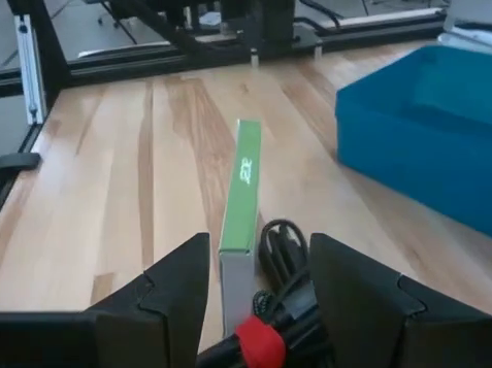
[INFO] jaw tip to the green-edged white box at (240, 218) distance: 1.9 inches
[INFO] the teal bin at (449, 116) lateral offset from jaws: right 9.4 inches
